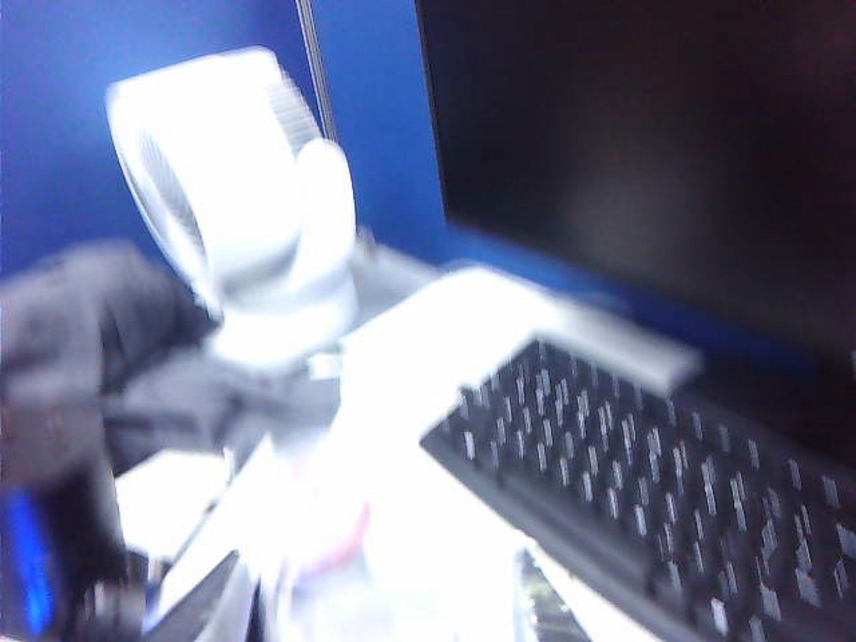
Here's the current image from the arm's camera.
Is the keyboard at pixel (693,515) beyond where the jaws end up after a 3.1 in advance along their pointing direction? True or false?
true
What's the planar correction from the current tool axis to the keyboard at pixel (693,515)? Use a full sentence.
The in-plane displacement from the gripper axis to the keyboard at pixel (693,515) amounts to 6.3 in to the right and 8.2 in down.
